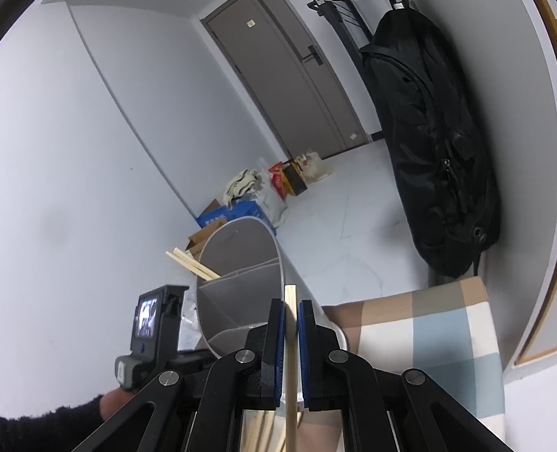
what is distance of the point at (173, 273) to the camera
(Unit: cm)
117.4
Estimate depth: the point at (146, 115). (Unit: cm)
125.7
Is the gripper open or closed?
It is nearly closed, with its dark fingers close together on either side of a thin light-coloured stick.
delta depth the grey door at pixel (286, 72) vs the black backpack at pixel (435, 143) in cm?
178.0
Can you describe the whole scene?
A dark gripper with a thin light-coloured stick between its fingers is in front of a grey container with more sticks, beside a patterned surface of brown, blue and white blocks. A person's hand and a black device are at the lower left. Behind them is a pale room with a black backpack, a closed door and a pile of bags and other items on the floor.
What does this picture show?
It shows a tilted view of a room, with a gripper and a thin light stick in front of a grey container, and a black backpack and a door behind.
